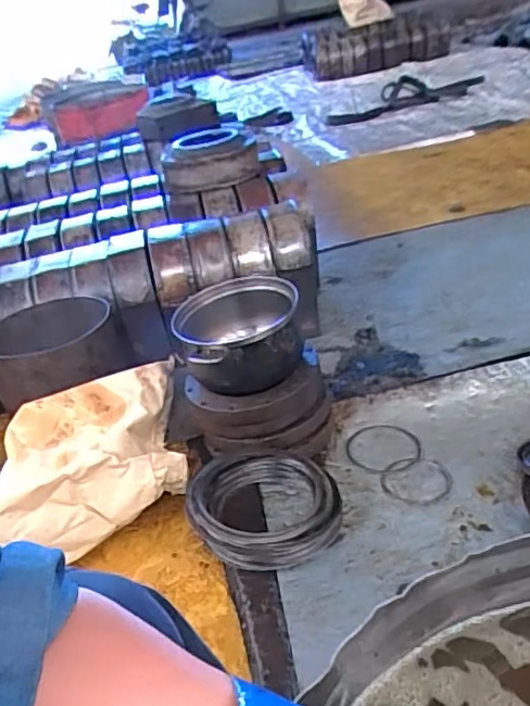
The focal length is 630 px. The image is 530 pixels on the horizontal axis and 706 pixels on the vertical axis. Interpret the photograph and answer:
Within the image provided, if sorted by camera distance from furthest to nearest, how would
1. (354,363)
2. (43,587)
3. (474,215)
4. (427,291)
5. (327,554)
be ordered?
(474,215), (427,291), (354,363), (327,554), (43,587)

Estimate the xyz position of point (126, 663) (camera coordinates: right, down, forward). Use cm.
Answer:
(-7.0, 15.7, 30.3)

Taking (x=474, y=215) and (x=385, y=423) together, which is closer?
(x=385, y=423)

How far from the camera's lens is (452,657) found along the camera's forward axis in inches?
18.67

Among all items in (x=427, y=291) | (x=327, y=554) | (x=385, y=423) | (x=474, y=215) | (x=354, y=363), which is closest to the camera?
(x=327, y=554)

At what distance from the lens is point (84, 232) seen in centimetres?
167.5

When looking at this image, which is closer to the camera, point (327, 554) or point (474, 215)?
point (327, 554)

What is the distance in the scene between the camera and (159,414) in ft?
3.763

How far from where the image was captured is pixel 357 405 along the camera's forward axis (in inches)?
46.19

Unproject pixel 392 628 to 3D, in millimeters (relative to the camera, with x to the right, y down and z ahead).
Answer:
(94, 204, 452)

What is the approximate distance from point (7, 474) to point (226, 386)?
375mm

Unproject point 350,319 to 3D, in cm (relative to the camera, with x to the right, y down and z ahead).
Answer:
(20.7, -7.8, 156.4)

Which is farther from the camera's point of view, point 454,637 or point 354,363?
point 354,363

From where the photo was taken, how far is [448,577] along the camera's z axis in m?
0.456

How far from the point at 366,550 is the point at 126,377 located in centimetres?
51.6

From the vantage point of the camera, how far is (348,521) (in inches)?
37.66

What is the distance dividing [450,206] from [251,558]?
1.725 meters

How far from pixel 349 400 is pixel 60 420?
52.3 cm

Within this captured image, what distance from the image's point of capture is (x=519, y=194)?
2.345 meters

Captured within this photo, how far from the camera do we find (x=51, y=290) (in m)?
1.442

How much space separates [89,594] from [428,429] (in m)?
0.893

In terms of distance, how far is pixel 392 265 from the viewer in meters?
1.799

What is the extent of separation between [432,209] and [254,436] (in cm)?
152.5
